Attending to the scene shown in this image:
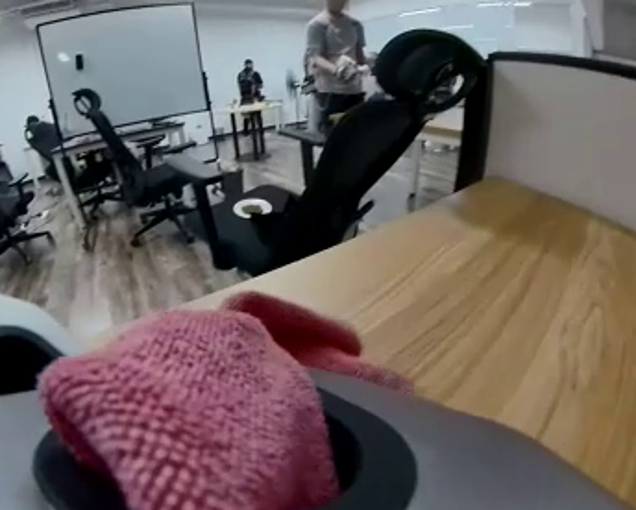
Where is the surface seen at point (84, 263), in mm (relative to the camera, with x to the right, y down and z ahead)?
(-1624, 92, 1525)

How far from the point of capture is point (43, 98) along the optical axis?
279.6 centimetres

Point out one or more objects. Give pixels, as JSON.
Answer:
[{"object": "cloth", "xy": [182, 403]}]

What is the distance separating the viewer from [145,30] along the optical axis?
54.44 inches

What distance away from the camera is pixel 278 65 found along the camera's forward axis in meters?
5.055

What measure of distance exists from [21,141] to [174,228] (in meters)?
4.254

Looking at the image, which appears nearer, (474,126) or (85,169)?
(474,126)

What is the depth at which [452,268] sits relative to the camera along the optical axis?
11.67 inches

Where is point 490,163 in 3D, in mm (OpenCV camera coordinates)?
(379, -184, 573)

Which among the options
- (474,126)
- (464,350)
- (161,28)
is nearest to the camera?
(464,350)

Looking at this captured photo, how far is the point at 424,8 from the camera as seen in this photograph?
391.8 centimetres

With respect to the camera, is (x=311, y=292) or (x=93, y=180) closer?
(x=311, y=292)

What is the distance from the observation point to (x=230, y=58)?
4.419 meters

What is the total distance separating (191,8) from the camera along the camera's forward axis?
1.512m

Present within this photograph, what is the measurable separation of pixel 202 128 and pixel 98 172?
2711mm

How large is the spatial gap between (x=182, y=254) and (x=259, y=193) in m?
0.810

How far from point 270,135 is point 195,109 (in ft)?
11.273

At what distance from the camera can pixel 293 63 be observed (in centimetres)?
522.0
